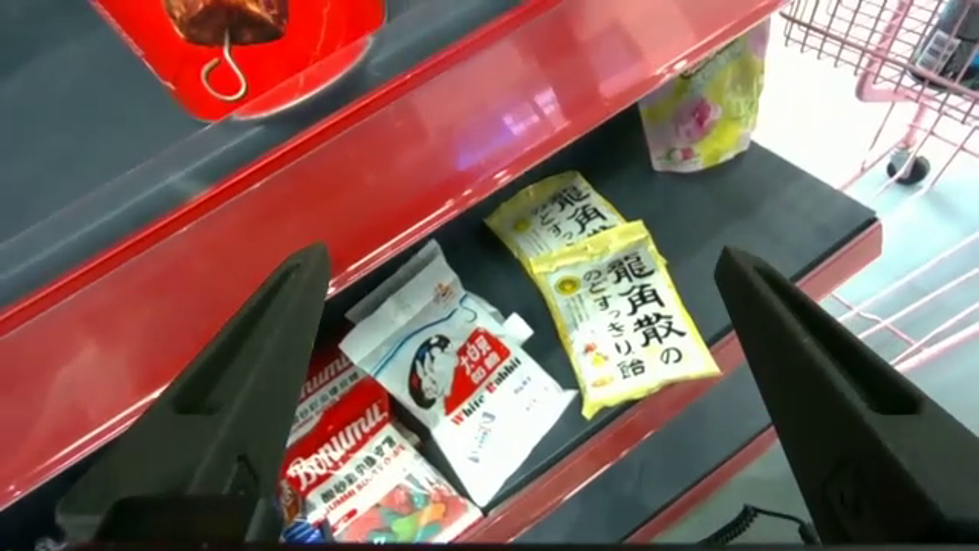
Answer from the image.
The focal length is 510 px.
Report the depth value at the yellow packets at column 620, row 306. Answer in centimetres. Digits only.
52
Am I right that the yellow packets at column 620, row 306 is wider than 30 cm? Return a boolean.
False
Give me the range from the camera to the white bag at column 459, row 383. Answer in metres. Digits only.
0.50
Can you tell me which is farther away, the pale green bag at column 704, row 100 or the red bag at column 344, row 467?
pale green bag
